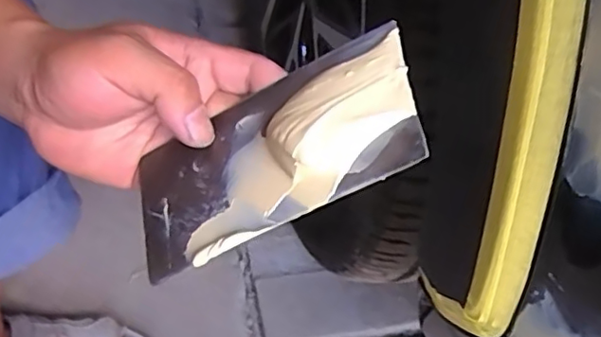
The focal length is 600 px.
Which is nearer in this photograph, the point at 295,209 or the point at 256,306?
the point at 295,209

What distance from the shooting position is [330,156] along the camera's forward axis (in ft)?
0.765

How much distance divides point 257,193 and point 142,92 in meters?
0.067

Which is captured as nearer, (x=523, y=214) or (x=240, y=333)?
(x=523, y=214)

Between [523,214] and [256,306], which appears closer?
[523,214]

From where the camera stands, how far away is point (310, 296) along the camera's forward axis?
76.3 cm

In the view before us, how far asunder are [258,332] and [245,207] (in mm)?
515

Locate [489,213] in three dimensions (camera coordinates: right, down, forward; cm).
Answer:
(8.4, 2.0, 26.5)

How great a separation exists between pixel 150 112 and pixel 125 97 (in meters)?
0.029

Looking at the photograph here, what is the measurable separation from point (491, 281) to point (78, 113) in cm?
20.4

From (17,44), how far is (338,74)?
155 millimetres

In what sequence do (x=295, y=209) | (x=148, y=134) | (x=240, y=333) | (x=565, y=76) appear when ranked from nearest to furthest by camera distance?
(x=565, y=76) < (x=295, y=209) < (x=148, y=134) < (x=240, y=333)

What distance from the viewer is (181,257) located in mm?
252

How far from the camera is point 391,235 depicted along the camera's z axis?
483mm

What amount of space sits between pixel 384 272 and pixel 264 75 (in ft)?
1.057

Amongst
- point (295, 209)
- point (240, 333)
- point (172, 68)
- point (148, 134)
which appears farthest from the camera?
point (240, 333)

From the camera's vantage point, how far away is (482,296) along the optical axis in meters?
0.291

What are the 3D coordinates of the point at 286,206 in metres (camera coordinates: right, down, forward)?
(-0.005, 0.015, 0.239)

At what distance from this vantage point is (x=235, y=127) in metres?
0.275

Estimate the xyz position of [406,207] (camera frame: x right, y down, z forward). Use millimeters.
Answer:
(80, 30, 452)

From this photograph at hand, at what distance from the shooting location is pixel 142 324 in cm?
71.3

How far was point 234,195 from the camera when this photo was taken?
0.832 ft

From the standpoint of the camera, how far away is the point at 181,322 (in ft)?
2.381
